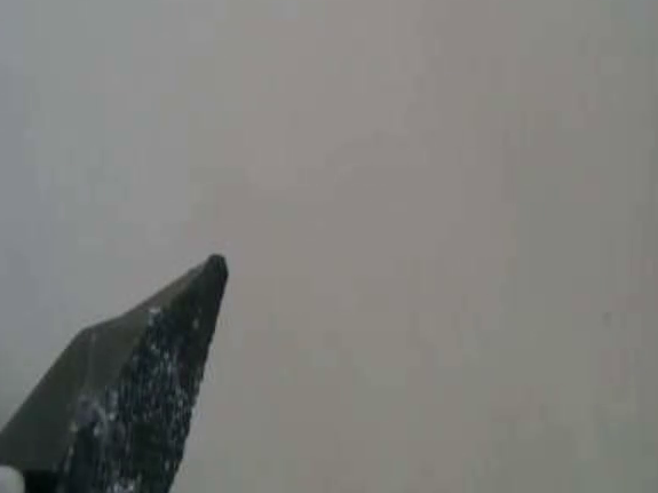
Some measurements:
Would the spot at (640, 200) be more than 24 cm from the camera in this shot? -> Yes
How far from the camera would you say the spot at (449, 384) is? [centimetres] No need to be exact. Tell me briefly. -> The spot at (449, 384) lies at roughly 55 cm from the camera.
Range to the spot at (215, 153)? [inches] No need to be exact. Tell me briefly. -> Relative to the camera, the spot at (215, 153) sits at a depth of 21 in.
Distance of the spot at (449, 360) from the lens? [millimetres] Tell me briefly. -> Relative to the camera, the spot at (449, 360) sits at a depth of 542 mm.
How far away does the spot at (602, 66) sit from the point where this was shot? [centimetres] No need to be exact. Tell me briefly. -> Looking through the camera, the spot at (602, 66) is about 41 cm away.
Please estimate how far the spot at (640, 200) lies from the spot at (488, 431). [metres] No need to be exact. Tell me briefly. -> Between the spot at (640, 200) and the spot at (488, 431), the distance is 0.23 m.
